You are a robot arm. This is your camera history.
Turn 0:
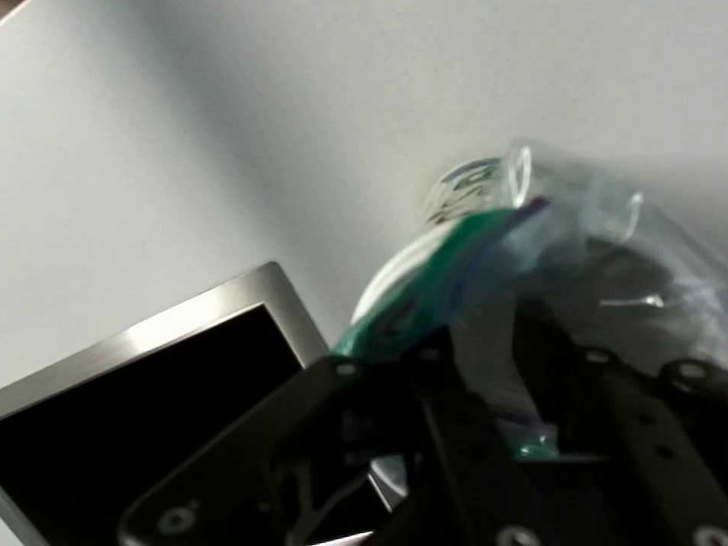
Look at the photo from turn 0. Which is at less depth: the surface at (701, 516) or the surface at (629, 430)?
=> The surface at (701, 516).
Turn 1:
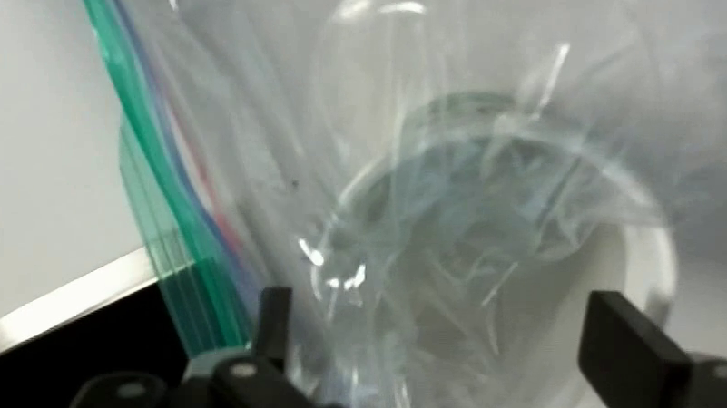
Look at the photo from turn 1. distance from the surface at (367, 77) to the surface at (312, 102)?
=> Approximately 1.0 inches.
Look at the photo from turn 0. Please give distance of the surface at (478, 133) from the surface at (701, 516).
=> Approximately 7.1 inches.
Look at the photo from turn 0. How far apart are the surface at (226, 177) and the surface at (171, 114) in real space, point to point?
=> Approximately 1.4 inches.
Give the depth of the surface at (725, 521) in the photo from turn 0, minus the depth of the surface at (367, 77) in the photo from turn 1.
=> -8.0 inches.
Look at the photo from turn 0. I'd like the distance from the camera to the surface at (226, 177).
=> Approximately 10.3 inches.
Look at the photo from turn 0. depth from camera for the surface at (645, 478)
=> Approximately 3.2 inches.
